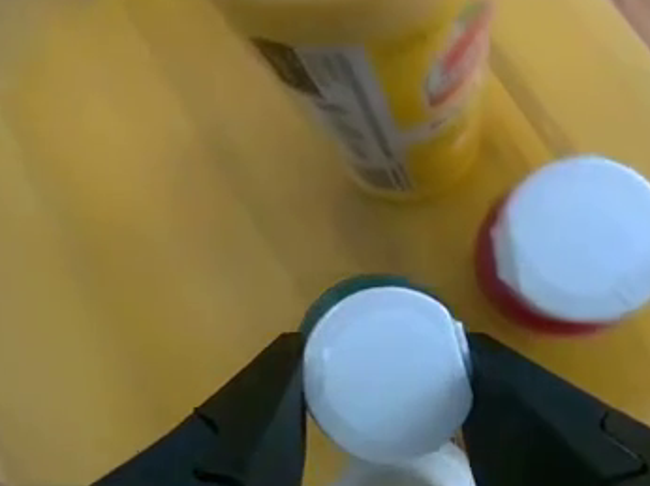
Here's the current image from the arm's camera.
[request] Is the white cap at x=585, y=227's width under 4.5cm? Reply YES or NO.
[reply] YES
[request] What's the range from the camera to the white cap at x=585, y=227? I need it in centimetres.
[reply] 9.9
